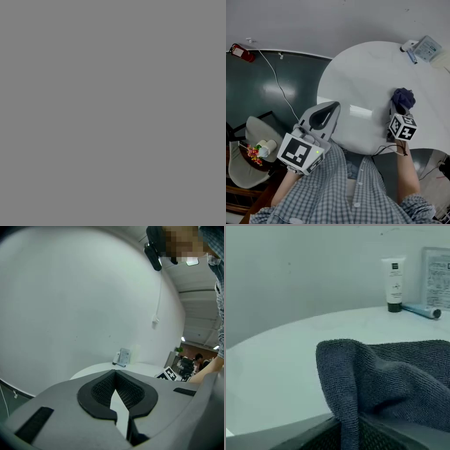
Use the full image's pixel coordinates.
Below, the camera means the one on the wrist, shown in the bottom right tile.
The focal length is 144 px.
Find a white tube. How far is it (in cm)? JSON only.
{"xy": [392, 285], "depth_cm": 28.0}
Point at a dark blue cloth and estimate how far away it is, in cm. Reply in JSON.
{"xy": [414, 379], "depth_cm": 10.1}
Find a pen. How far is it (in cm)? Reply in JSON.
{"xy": [421, 308], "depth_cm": 27.2}
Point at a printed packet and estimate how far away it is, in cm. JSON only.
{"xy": [444, 280], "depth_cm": 27.3}
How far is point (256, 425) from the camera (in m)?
0.12
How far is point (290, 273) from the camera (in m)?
0.42
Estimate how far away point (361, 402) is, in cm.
10.4
